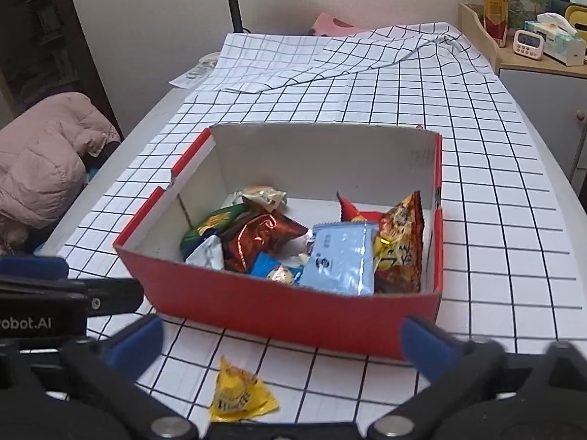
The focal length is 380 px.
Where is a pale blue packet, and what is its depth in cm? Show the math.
Location: (341, 263)
Edge pixels: (311, 255), (374, 259)
Size in pixels = sqrt((374 - 311)**2 + (259 - 255)**2) = 63 px
Real size ~ 5.2 cm
Distance from the camera = focal length * real size / size in pixels = 380 * 5.2 / 63 = 31.4 cm
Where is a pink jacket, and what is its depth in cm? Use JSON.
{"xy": [28, 174], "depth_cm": 90.9}
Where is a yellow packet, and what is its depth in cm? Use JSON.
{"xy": [242, 396], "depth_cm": 28.2}
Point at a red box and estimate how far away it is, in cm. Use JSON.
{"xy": [374, 164], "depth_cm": 42.1}
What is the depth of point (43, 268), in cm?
17.8
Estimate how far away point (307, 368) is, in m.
0.323
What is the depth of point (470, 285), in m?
0.353
